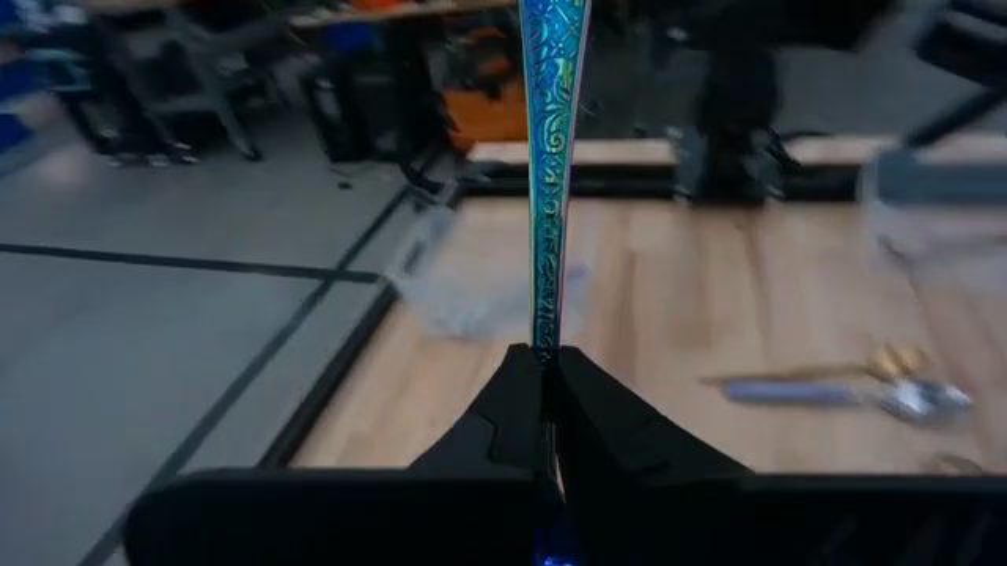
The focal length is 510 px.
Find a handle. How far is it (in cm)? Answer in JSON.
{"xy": [746, 392], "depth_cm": 42.4}
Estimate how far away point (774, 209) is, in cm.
62.8
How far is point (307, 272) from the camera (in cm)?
227.4
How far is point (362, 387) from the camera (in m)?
0.497
